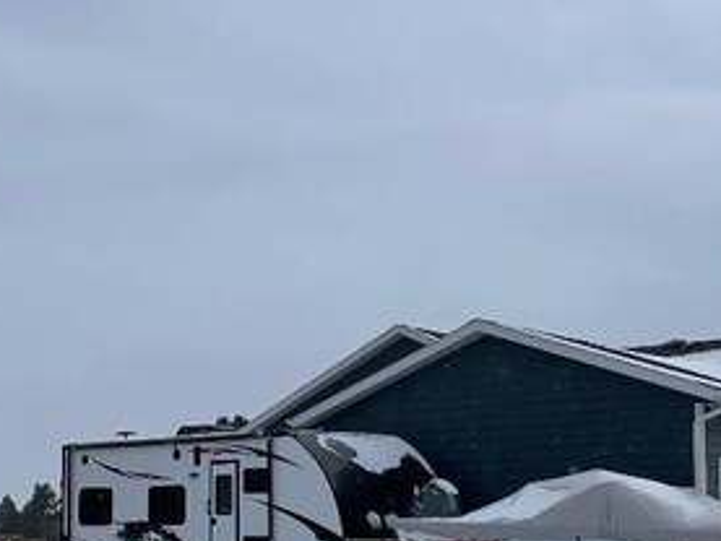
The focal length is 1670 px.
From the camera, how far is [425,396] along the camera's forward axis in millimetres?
27689

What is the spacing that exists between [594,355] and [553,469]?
1945 millimetres

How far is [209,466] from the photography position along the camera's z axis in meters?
26.2

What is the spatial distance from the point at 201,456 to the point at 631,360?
6.81 m

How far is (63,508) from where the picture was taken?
28.4m

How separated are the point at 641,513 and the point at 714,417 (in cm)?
372

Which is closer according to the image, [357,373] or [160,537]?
[160,537]

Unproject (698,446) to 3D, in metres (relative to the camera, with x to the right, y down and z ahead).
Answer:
(4.78, 2.49, 23.93)

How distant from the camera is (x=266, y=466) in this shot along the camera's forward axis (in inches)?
1002

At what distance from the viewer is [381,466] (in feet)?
85.3

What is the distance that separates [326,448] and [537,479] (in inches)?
132

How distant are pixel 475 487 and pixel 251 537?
12.1 feet

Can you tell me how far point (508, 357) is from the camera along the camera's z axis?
26641mm

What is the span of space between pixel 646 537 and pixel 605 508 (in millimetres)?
629

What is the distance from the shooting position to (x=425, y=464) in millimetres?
27043

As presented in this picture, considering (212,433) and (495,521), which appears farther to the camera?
(212,433)

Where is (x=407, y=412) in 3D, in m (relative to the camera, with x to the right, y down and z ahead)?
(0.78, 2.37, 27.90)

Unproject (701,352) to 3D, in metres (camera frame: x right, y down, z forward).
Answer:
(6.59, 1.60, 32.82)

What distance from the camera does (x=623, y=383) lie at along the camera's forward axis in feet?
82.1

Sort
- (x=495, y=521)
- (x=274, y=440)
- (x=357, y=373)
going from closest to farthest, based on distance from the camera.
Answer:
1. (x=495, y=521)
2. (x=274, y=440)
3. (x=357, y=373)

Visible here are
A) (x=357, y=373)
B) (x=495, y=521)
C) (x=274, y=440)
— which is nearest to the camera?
(x=495, y=521)

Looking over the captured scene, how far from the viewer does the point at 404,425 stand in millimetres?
27878

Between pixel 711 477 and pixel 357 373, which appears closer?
pixel 711 477
